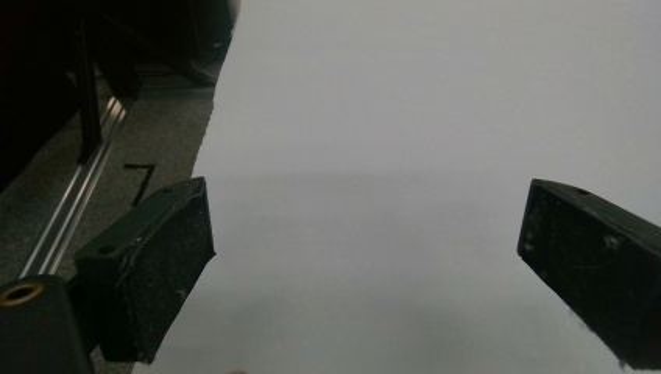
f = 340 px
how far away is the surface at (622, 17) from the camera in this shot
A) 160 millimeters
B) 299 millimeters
B

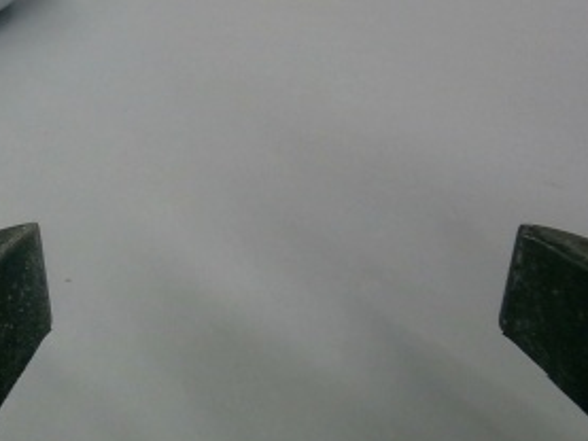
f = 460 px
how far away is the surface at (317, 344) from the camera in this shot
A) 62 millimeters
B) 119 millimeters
B

